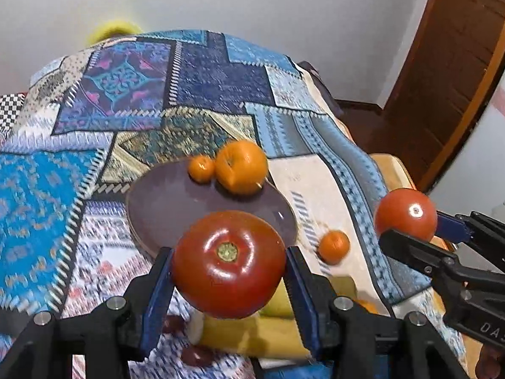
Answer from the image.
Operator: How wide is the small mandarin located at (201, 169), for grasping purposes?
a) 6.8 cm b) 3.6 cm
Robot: b
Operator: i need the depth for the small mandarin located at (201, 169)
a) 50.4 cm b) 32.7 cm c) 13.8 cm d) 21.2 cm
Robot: b
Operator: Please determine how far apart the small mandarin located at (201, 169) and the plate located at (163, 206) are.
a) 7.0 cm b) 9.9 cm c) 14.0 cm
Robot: a
